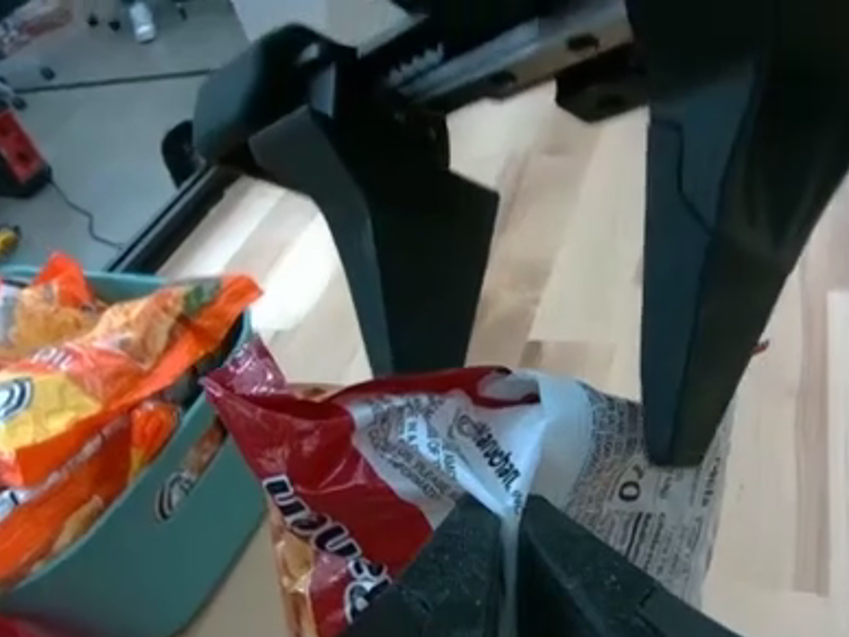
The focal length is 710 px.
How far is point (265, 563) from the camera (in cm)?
29.1
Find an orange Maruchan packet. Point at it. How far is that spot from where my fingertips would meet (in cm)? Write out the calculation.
Where the fingertips would meet: pixel (505, 524), depth ≈ 11.0 cm
Orange Maruchan packet: pixel (27, 524), depth ≈ 21.1 cm
Forward = object depth - fingertip depth = 21.1 - 11.0 = 10.1 cm
Right of the fingertips ≈ -13.3 cm
Down from the fingertips ≈ 1.8 cm
Straight-line distance = sqrt(forward^2 + right^2 + down^2) = sqrt(10.1^2 + (-13.3)^2 + 1.8^2) = 16.8 cm
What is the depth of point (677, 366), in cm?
10.4
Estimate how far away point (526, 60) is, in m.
0.140
